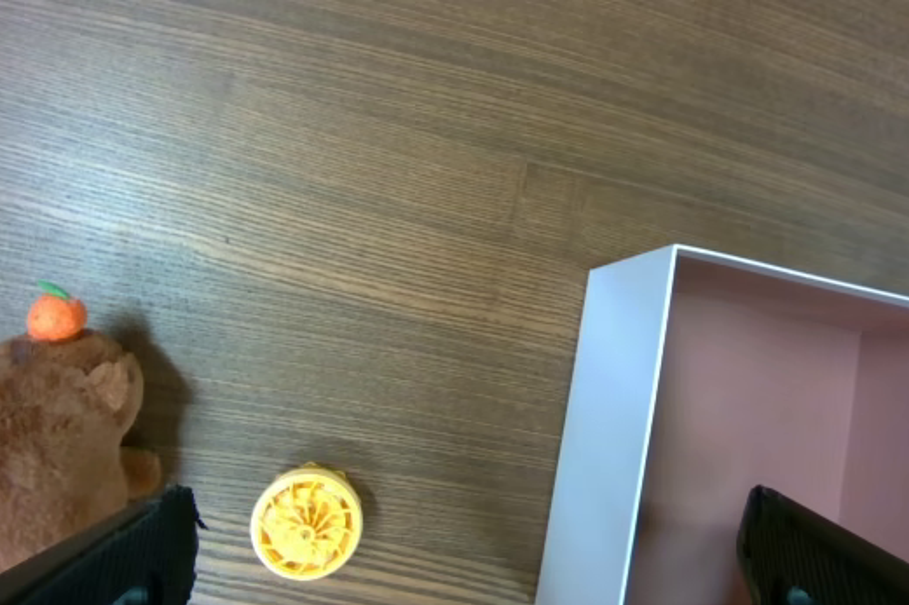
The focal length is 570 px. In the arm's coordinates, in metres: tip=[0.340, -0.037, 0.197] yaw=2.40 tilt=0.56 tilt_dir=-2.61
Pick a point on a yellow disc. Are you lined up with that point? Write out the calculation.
Yellow disc: at (306, 520)
Going straight down, the gripper lands at: (399, 406)
Gap right in the picture ≈ -0.044 m
Gap up in the picture ≈ -0.051 m
Picture right, in the arm's axes = (cos(yaw), sin(yaw)) = (cos(2.40), sin(2.40)) = (-0.737, 0.675)
Picture up, in the arm's axes = (-sin(yaw), cos(yaw)) = (-0.675, -0.737)
Move = gap right * picture right + gap up * picture up = -0.044 * (-0.737, 0.675) + (-0.051) * (-0.675, -0.737) = (0.067, 0.008) m
New position = tip + move = (0.340, -0.037) + (0.067, 0.008) = (0.407, -0.029) m
Distance to move = sqrt(0.067^2 + 0.008^2) = 0.067 m
Lined up (within 0.02 m)? 0.067 >= 0.02, so no
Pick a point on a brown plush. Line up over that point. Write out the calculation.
Brown plush: at (27, 471)
Going straight down, the gripper lands at: (399, 406)
Gap right in the picture ≈ -0.137 m
Gap up in the picture ≈ -0.016 m
Picture right, in the arm's axes = (cos(yaw), sin(yaw)) = (cos(2.40), sin(2.40)) = (-0.737, 0.675)
Picture up, in the arm's axes = (-sin(yaw), cos(yaw)) = (-0.675, -0.737)
Move = gap right * picture right + gap up * picture up = -0.137 * (-0.737, 0.675) + (-0.016) * (-0.675, -0.737) = (0.112, -0.081) m
New position = tip + move = (0.340, -0.037) + (0.112, -0.081) = (0.452, -0.118) m
Distance to move = sqrt(0.112^2 + (-0.081)^2) = 0.138 m
Lined up before moving (within 0.02 m)? 0.138 >= 0.02, so no
